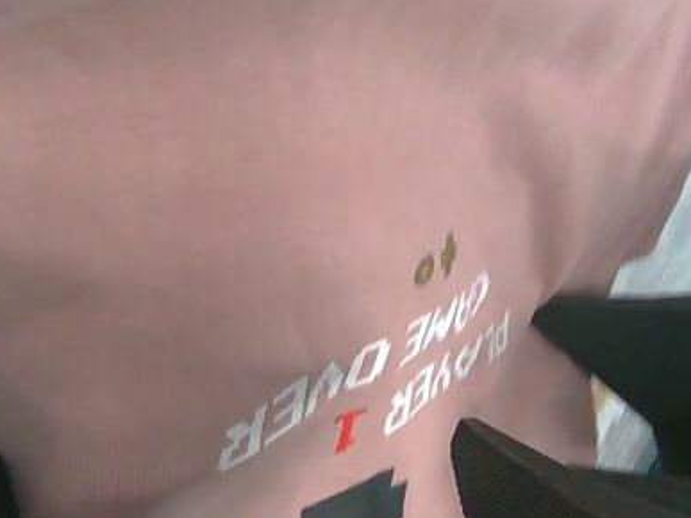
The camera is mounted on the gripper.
how much distance between gripper fingers and the pink cloth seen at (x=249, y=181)
I need it in millimetres. Just the number. Answer: 54
